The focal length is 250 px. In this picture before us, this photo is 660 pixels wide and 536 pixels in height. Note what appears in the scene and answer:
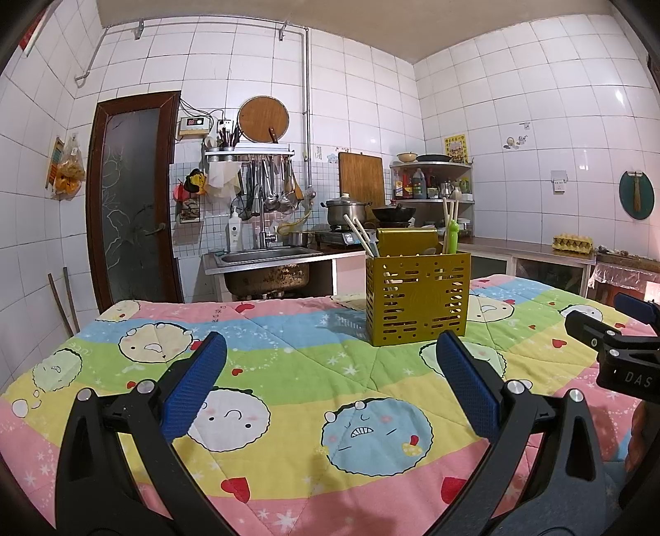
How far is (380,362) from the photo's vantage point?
0.30 m

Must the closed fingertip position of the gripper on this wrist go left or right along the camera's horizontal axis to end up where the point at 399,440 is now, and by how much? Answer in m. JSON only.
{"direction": "right", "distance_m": 0.059}

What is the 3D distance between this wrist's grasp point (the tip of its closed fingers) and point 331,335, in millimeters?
263

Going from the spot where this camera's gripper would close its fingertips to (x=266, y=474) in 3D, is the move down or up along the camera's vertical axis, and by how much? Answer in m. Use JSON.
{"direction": "down", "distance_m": 0.126}

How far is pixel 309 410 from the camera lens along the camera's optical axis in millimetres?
220

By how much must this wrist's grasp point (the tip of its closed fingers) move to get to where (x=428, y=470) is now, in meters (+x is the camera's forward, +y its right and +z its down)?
(0.002, 0.074, 0.121)

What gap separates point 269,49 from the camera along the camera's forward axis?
4.696 feet

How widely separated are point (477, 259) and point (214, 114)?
197.4 cm

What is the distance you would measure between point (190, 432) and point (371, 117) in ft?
7.72

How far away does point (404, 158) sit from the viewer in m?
2.00

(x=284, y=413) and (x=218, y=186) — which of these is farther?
(x=218, y=186)

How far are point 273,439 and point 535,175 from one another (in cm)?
219.5

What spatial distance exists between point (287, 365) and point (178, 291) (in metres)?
1.45

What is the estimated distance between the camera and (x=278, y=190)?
1.60 m

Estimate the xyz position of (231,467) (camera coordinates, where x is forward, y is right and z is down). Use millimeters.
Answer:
(140, -77, 161)

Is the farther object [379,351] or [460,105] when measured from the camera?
[460,105]

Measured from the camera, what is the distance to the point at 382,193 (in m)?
2.07

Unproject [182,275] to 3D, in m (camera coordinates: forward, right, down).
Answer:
(1.428, -0.933, 0.080)

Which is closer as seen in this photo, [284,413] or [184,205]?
[284,413]

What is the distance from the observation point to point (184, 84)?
1.20m

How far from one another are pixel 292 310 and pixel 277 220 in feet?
4.13

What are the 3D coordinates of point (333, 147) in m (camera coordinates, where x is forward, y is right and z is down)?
(1.823, 0.029, -0.885)

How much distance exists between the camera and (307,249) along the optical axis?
58.41 inches

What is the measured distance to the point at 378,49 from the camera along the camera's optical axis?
1905mm

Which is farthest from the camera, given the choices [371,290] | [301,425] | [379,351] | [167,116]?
[167,116]

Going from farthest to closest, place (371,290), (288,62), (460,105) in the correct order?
(460,105), (288,62), (371,290)

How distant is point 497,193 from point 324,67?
1.79 meters
